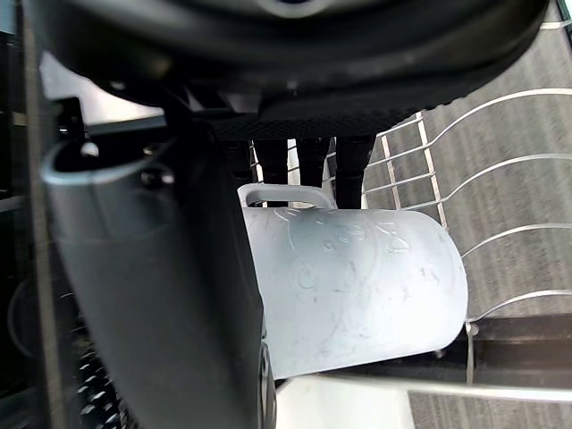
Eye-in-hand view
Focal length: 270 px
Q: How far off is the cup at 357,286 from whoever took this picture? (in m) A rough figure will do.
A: 0.10 metres.
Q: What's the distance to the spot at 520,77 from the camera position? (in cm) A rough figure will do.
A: 50 centimetres.
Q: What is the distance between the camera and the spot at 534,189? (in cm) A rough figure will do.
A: 49 centimetres.
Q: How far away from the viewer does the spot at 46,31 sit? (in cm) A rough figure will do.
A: 4 centimetres.
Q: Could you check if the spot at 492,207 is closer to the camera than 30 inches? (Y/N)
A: Y.
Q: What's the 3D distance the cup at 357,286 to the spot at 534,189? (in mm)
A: 589 millimetres.
